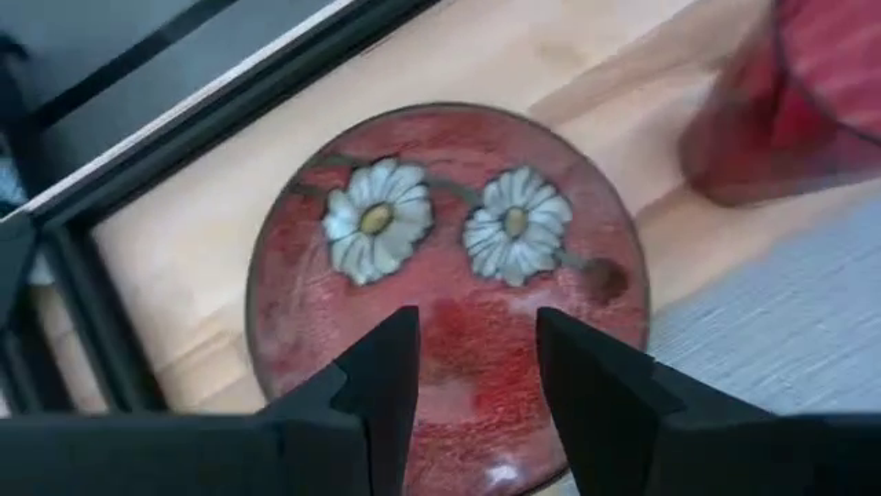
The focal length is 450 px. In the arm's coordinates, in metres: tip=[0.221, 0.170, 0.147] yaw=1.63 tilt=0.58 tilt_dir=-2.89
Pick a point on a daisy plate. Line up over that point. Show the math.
Daisy plate: pixel (441, 262)
Spot straight below the gripper: (496, 341)
Offset right in the image ≈ -0.029 m
Offset up in the image ≈ 0.044 m
Image right, in the arm's axes = (cos(yaw), sin(yaw)) = (cos(1.63), sin(1.63)) = (-0.059, 0.998)
Image up, in the arm's axes = (-sin(yaw), cos(yaw)) = (-0.998, -0.059)
Move = offset right × image right + offset up × image up = -0.029 × (-0.059, 0.998) + 0.044 × (-0.998, -0.059) = (-0.042, -0.032) m
Goal = tip + move = (0.221, 0.170) + (-0.042, -0.032) = (0.179, 0.138) m
Distance to move = √((-0.042)² + (-0.032)²) = 0.053 m
Lined up already (within 0.02 m)? 0.053 ≥ 0.02, so no
